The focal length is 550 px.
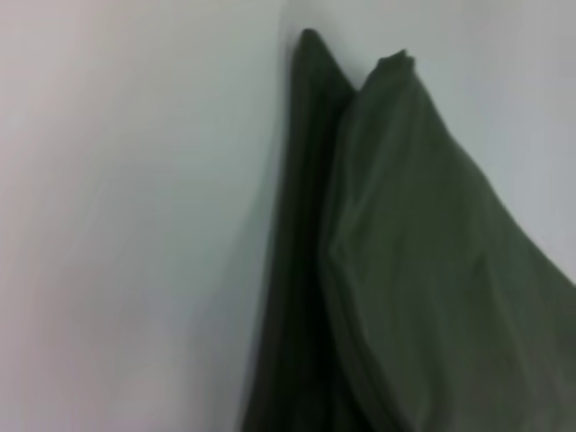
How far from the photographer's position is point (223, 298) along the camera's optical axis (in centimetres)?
18.7

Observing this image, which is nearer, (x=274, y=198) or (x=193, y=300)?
(x=193, y=300)

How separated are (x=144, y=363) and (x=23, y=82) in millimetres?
84

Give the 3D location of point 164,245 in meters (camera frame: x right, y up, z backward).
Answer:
(-0.037, -0.008, -0.172)

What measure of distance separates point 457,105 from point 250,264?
0.245m

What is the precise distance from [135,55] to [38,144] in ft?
0.154

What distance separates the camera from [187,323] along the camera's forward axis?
0.571 ft

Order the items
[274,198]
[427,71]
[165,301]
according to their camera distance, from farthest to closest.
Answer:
[427,71] > [274,198] > [165,301]

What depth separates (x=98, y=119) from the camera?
0.161 m

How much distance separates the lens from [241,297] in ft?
0.637

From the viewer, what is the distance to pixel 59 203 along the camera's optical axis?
0.485ft

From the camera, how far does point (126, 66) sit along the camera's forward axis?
172 mm

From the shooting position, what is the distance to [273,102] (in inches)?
8.89

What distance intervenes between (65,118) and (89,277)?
4.5cm

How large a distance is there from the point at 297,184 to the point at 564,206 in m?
0.446

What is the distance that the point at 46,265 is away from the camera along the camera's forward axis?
0.467ft

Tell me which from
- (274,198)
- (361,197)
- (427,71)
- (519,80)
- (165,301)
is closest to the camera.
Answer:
(165,301)

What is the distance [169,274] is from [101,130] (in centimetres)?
4.8

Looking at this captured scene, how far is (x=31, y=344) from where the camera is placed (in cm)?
13.7

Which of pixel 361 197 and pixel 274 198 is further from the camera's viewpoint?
pixel 361 197

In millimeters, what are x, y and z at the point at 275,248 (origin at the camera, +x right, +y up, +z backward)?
(-2, -11, -212)

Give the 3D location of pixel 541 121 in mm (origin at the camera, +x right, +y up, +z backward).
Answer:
(258, 97, -551)

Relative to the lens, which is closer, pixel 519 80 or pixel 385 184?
pixel 385 184
